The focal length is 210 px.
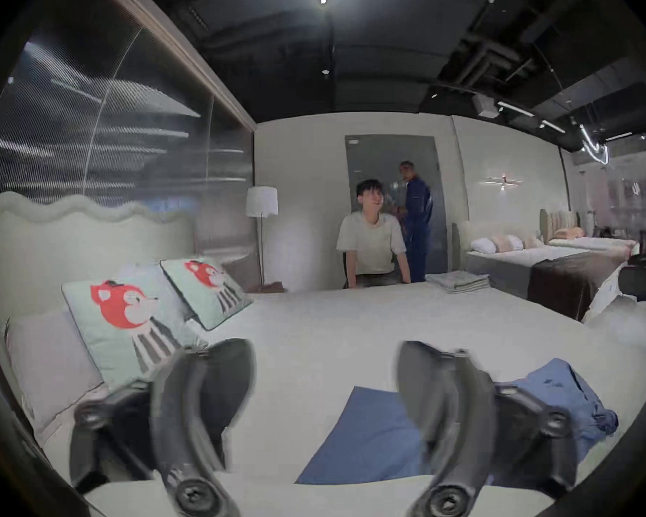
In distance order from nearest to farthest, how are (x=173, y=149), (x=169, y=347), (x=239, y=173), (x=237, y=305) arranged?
(x=169, y=347)
(x=237, y=305)
(x=173, y=149)
(x=239, y=173)

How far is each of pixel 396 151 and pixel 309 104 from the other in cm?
152.3

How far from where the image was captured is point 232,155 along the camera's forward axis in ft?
7.117

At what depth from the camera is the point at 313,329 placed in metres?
0.780

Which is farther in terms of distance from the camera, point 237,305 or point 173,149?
point 173,149

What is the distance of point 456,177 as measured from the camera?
103.85 inches

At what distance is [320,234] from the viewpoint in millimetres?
2812

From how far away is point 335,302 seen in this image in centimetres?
108.1

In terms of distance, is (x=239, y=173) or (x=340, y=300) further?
(x=239, y=173)

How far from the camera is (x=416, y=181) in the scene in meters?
2.078

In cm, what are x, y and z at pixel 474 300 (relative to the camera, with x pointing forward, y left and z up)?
(81.4, -72.5, -20.9)

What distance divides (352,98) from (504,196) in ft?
9.742

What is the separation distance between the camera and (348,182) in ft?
9.006

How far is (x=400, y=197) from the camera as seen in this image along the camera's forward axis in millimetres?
2734

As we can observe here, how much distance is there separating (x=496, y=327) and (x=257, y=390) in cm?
77.8

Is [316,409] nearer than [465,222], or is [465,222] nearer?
[316,409]

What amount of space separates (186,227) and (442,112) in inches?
153.49

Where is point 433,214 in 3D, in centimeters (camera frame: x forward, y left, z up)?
(273.4, -161.8, 64.6)

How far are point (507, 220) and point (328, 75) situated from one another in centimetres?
338.5

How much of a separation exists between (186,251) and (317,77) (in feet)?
10.889

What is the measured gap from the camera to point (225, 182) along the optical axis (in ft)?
6.585

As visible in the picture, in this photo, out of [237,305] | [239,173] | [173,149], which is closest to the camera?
[237,305]

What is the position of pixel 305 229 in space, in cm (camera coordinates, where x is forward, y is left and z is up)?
(280.9, 23.5, 40.2)
